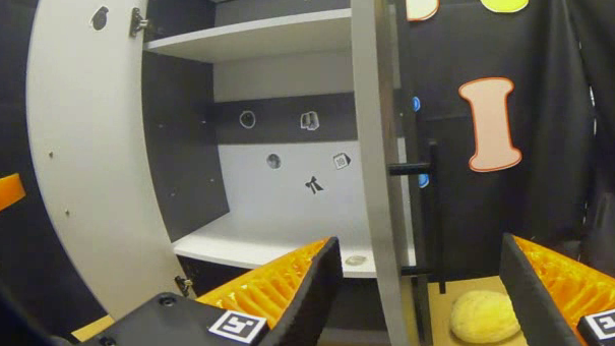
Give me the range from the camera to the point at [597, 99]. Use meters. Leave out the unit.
0.595
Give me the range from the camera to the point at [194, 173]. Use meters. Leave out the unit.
0.654
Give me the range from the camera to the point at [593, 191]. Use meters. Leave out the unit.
0.682
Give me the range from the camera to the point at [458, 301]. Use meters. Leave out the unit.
0.676
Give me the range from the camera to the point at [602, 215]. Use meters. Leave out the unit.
0.650
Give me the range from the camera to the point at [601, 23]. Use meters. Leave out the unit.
0.484
